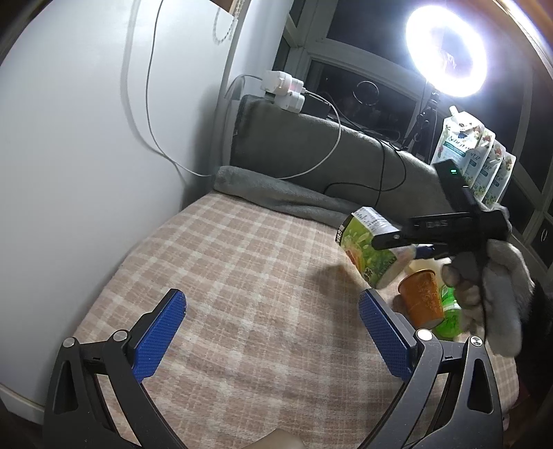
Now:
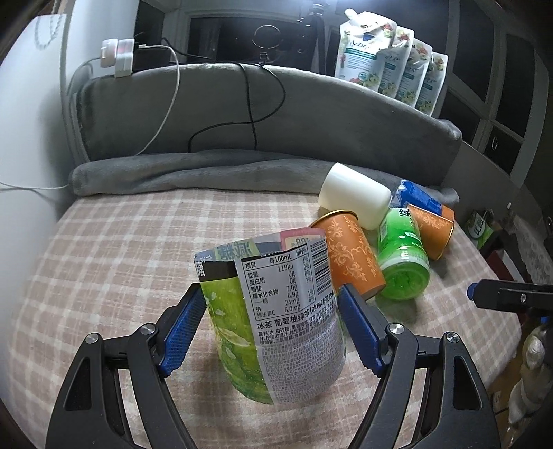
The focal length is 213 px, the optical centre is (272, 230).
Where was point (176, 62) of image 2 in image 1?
[337, 121]
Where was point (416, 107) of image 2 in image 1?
[483, 200]
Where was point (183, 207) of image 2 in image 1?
[319, 236]
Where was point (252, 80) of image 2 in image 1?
[387, 159]
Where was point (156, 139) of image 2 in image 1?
[304, 174]
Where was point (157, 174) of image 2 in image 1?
[299, 203]
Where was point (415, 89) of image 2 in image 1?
[486, 185]
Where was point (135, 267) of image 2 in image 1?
[289, 268]
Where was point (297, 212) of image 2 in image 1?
hidden
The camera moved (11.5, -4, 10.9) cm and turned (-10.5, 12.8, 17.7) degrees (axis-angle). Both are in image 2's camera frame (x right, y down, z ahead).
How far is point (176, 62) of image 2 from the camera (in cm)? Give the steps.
In image 1: (337, 121)
Lens distortion: too large to triangulate
Depth by eye ≈ 22.4 cm
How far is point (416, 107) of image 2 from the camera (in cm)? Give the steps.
In image 1: (483, 200)
Lens distortion: too large to triangulate
Depth by eye ≈ 40.5 cm
